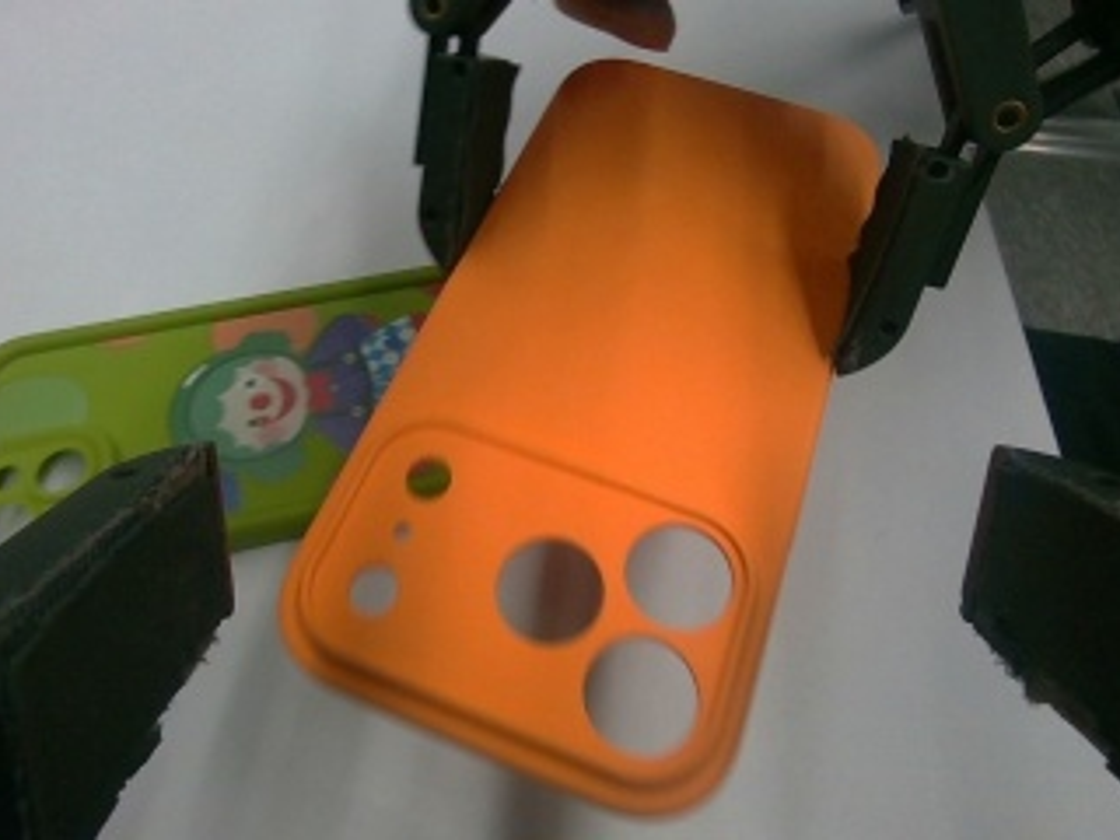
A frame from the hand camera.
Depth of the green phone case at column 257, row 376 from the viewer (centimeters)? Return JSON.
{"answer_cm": 21.2}
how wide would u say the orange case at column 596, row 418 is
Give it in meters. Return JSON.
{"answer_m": 0.074}
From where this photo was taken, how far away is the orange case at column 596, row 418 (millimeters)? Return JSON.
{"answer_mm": 135}
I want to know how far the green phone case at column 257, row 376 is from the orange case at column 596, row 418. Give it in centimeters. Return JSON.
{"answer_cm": 11.7}
